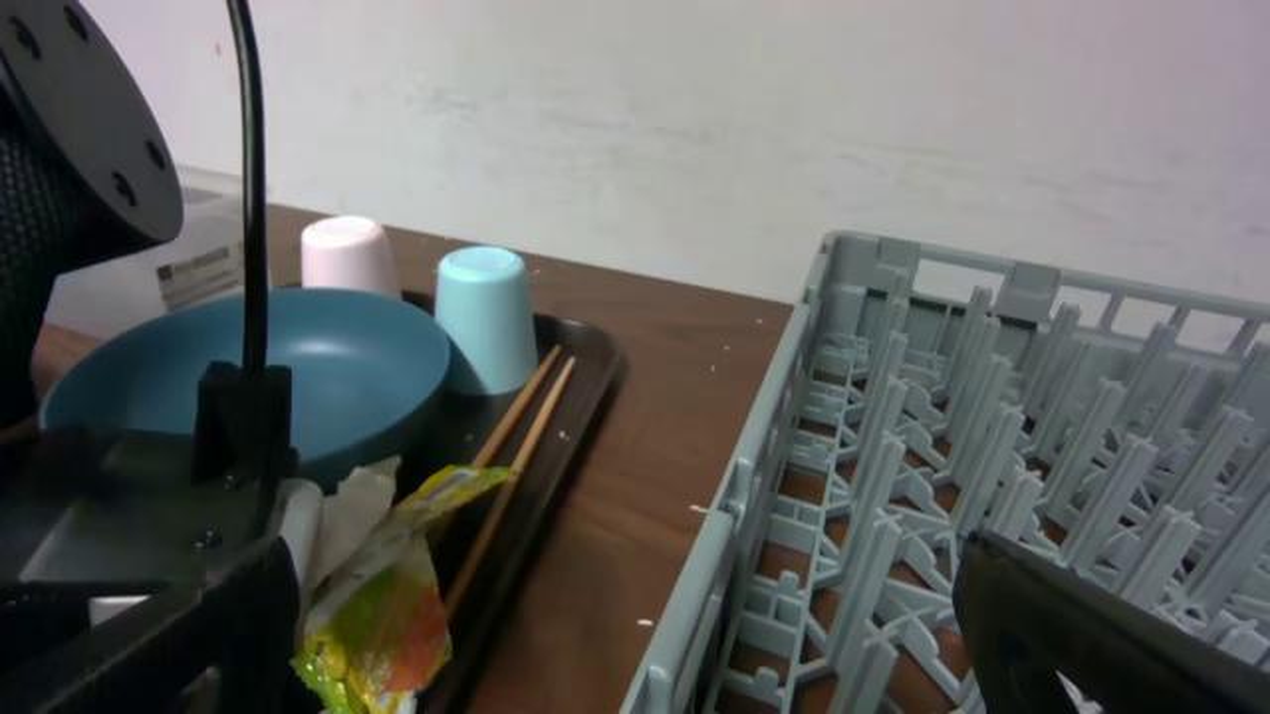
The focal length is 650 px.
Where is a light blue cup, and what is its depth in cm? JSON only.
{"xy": [483, 284], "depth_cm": 39.9}
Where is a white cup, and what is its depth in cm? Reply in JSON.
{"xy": [346, 250], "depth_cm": 44.0}
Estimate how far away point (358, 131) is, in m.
0.69
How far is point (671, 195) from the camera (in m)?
0.61
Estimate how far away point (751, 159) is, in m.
0.57
